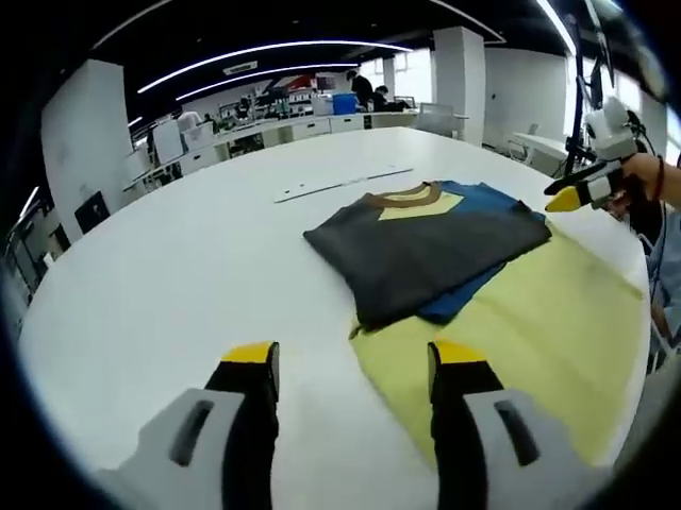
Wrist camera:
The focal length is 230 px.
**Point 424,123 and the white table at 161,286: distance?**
300.2 cm

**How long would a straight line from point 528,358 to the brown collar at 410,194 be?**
29.1 cm

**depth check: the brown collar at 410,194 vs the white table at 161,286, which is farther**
The brown collar

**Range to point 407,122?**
256.3 cm

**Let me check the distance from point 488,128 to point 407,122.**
249.6 cm

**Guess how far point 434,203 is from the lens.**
31.5 cm

